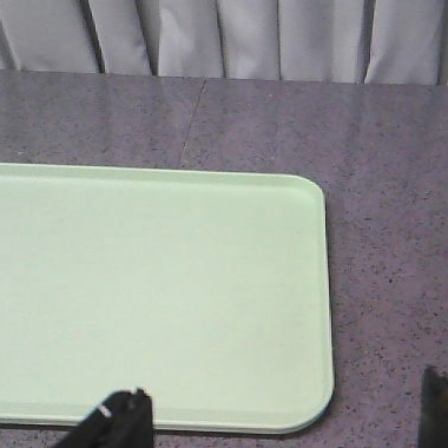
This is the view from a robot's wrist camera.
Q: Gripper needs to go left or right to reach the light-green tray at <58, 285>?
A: Left
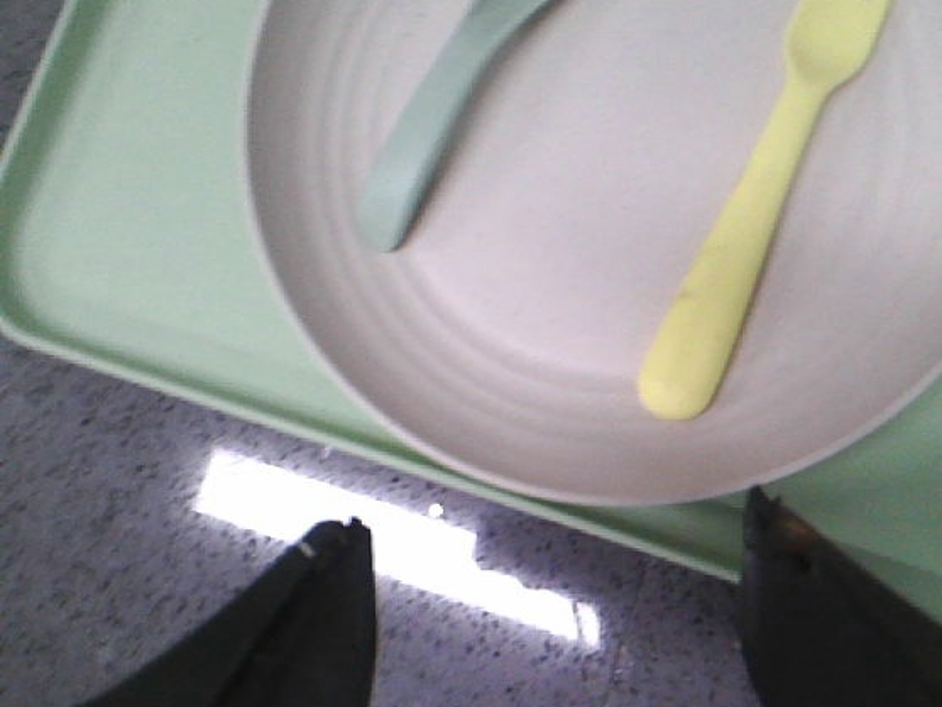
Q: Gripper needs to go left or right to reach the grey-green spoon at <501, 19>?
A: Left
